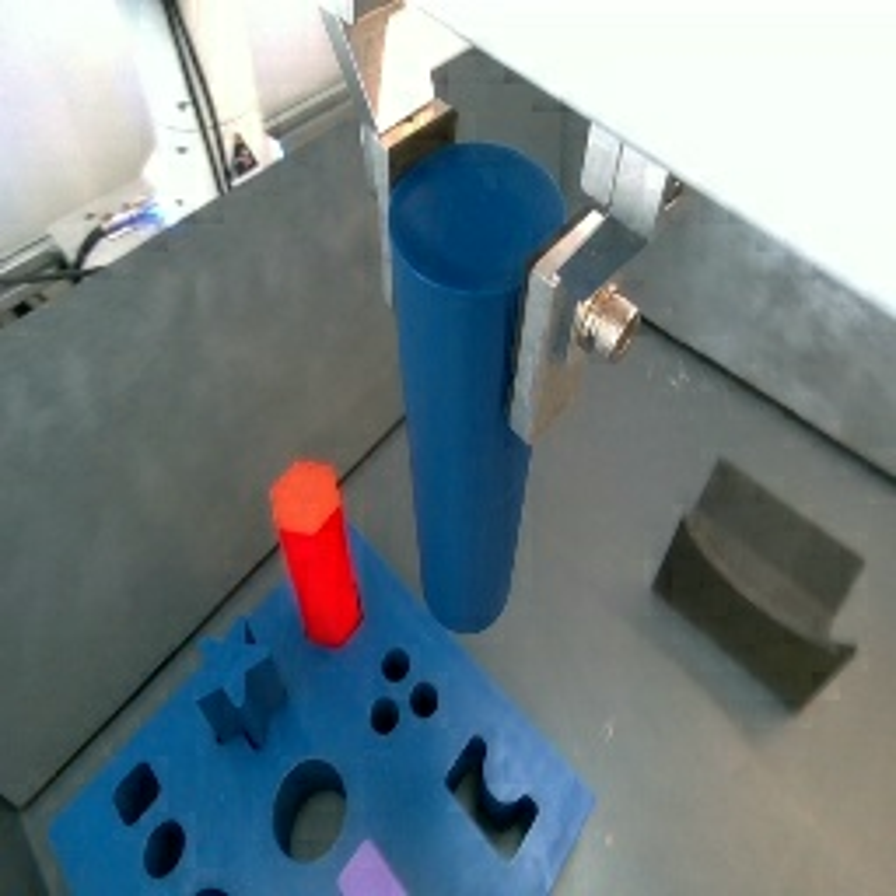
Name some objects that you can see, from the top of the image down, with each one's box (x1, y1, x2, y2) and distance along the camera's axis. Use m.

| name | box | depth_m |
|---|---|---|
| dark gray curved block | [654, 462, 861, 707] | 0.443 |
| blue shape sorter board | [52, 532, 592, 896] | 0.334 |
| blue star block | [196, 620, 287, 749] | 0.312 |

